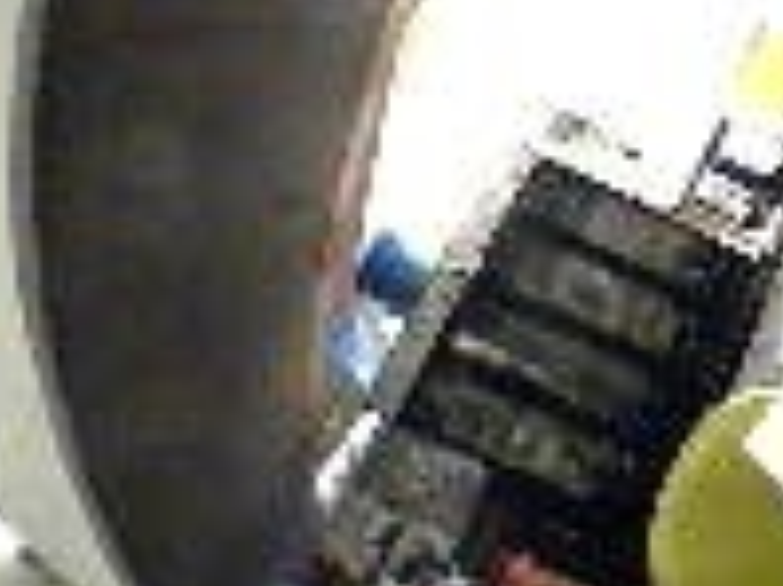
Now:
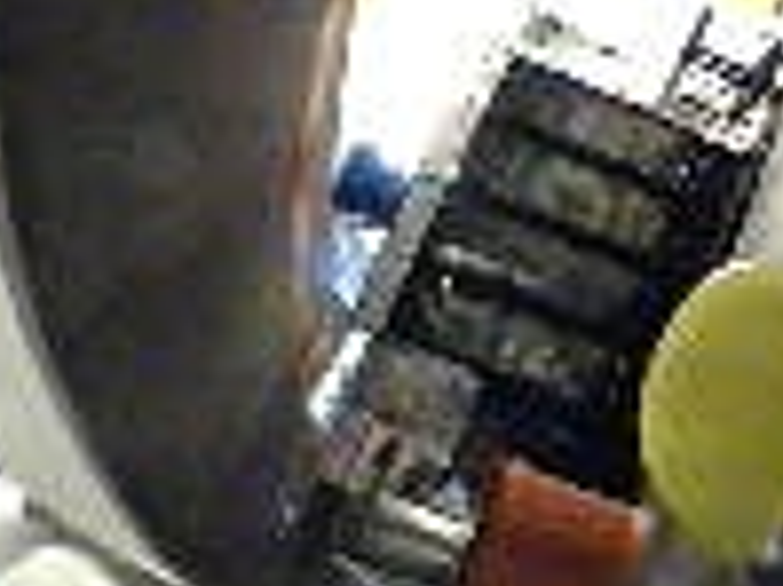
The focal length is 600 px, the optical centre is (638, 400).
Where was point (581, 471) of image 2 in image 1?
[586, 571]
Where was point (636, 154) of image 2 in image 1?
[653, 256]
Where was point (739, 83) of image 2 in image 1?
[755, 189]
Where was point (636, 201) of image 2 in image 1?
[651, 303]
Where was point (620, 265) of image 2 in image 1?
[633, 365]
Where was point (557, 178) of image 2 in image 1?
[575, 275]
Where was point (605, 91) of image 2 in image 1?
[626, 193]
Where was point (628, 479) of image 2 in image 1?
[633, 584]
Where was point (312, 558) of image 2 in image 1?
out of view
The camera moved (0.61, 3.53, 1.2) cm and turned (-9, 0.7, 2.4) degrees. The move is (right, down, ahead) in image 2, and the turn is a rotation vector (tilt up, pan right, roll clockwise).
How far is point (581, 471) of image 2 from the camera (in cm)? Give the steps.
Same point in image 1: (586, 571)
Lens distortion: small
Corrected for the turn = (586, 571) rotated by (9, -0.7, -2.4) degrees = (585, 475)
Shift in x = 585 − 581 = 4 px, too small to triangulate
Depth ≈ 386.5 cm
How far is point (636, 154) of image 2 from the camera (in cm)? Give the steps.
Same point in image 1: (653, 256)
Lens distortion: too large to triangulate
Depth ≈ 360.1 cm
